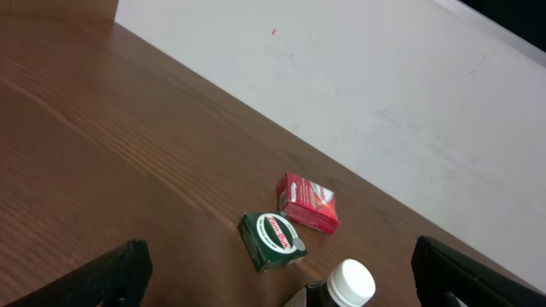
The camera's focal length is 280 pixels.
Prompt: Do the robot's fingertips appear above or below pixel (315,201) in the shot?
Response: In the shot, the robot's fingertips are below pixel (315,201).

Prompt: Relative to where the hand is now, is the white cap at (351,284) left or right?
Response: My answer: right.

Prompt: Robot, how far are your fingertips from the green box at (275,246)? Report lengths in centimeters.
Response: approx 21.6 cm

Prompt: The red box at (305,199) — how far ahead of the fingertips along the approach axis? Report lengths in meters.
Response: Around 0.246 m to go.

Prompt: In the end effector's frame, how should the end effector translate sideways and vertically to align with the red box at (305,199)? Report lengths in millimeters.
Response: To center the red box at (305,199) on the tool axis, the gripper moves 41 mm to the right and 154 mm down.

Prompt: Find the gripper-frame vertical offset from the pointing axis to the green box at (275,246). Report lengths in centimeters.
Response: The TCP, moving up or down in the gripper's frame to center on the green box at (275,246), needs to go 15.1 cm down.

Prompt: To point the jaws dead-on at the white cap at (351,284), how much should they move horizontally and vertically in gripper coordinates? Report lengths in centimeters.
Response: It's 5.3 cm to the right and 9.4 cm down.

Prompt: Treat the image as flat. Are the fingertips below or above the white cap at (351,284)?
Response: The fingertips appear above the white cap at (351,284) in the image.

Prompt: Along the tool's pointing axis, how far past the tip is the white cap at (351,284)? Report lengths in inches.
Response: I'd say 2.4 in.

